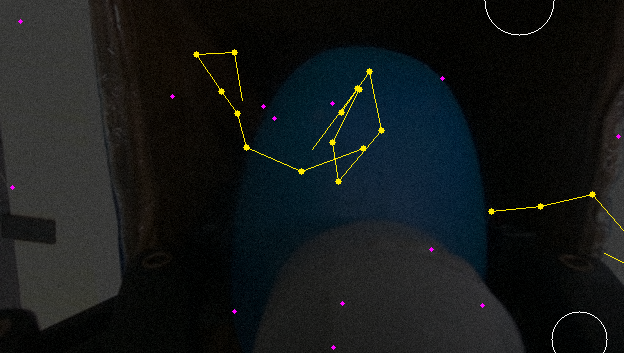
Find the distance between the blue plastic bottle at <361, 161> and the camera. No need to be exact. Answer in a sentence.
The camera is separated from the blue plastic bottle at <361, 161> by 72 mm.

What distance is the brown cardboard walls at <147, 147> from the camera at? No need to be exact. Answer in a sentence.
The brown cardboard walls at <147, 147> sit 72 mm from the camera.

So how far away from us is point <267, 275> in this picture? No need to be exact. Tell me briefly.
Along the camera's viewing axis, point <267, 275> is 74 mm out.

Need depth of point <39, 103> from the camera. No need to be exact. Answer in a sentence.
Seen from the camera, point <39, 103> lies at a depth of 249 mm.

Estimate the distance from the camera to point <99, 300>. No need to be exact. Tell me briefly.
The image puts point <99, 300> at a depth of 273 mm.

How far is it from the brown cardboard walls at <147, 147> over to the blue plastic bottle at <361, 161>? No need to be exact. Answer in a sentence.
The segment joining the brown cardboard walls at <147, 147> and the blue plastic bottle at <361, 161> has a length of 48 mm.

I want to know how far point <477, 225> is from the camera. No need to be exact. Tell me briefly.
Looking through the camera, point <477, 225> is about 79 mm away.

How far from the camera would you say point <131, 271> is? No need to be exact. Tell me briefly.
Measured from the camera, point <131, 271> is 65 mm away.

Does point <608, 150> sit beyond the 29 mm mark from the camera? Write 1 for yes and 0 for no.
1

